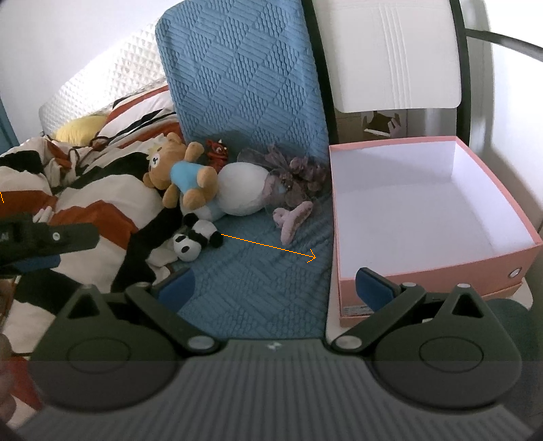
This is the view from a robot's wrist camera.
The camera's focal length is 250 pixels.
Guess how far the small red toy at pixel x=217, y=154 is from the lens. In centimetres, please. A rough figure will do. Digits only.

51

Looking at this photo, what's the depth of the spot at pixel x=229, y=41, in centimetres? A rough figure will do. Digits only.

39

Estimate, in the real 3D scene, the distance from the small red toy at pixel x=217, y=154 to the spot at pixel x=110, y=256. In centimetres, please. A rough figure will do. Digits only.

29

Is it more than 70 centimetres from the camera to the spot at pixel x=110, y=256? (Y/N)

N

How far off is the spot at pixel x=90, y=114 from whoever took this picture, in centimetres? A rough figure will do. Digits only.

93

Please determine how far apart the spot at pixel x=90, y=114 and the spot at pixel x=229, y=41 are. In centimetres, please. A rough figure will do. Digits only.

100

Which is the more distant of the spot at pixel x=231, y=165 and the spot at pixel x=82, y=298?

spot at pixel x=231, y=165

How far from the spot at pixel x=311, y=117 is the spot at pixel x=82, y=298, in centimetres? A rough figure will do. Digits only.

47

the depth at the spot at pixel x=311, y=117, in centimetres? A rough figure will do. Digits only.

46

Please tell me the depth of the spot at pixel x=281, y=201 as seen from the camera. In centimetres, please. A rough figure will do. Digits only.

51

